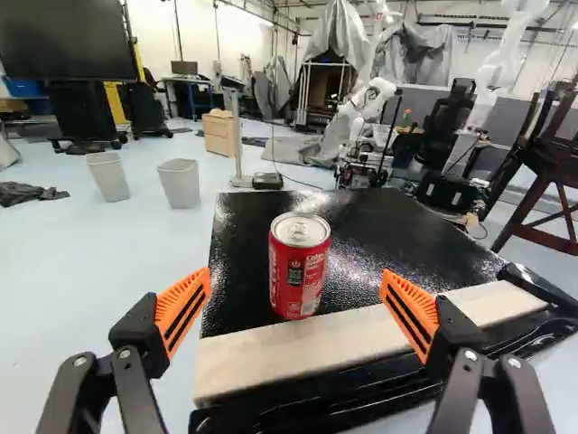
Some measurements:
Q: please estimate depth for the pale wooden strip @ <307, 353>
Give it in m.
A: 0.21 m
Q: Check the photo: how much farther is the spot at pixel <215, 130> than the spot at pixel <494, 244>? Give it in m.
A: 1.61 m
Q: I'd like to know the distance between the spot at pixel <53, 154> and the pale wooden strip @ <307, 353>. Give it in m.
A: 4.68 m
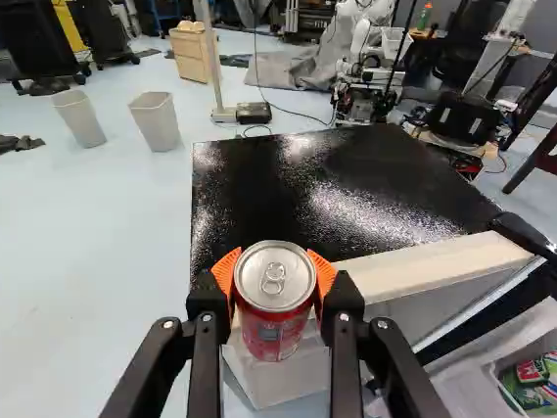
Q: please estimate depth for the spot at pixel <501, 410>
Give it in m.
A: 0.31 m
Q: Check the photo: how much farther is the spot at pixel <82, 181> than the spot at pixel <288, 289>? Give it in m.
A: 1.56 m
Q: I'd like to know the distance between the spot at pixel <248, 145> and the spot at pixel <282, 154>. Give it in m.
A: 0.08 m
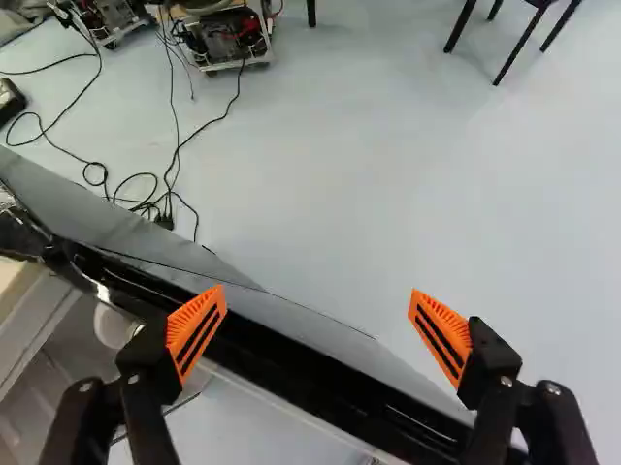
Q: please estimate depth for the floor @ <330, 183>
Give it in m.
A: 1.14 m
Q: I'd like to know the distance between the spot at pixel <140, 434> and the floor @ <330, 183>. Give it in m.
A: 1.12 m
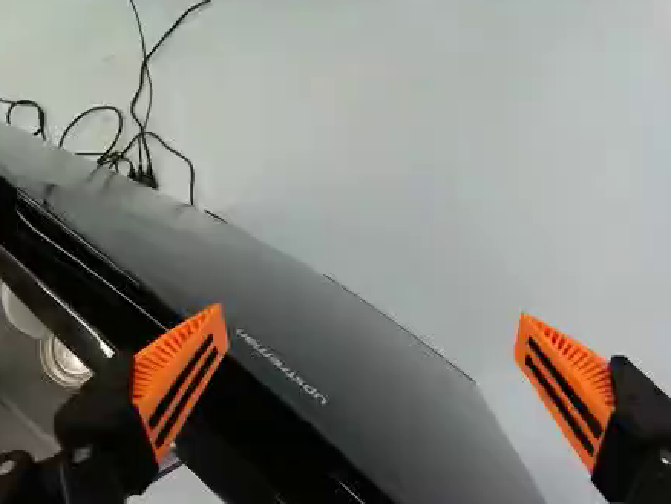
Q: please estimate depth for the spot at pixel <368, 256>
Give it in m.
A: 0.98 m
Q: I'd like to know the distance between the spot at pixel <435, 170> and the spot at pixel <265, 138>. Give it in m.
A: 0.52 m
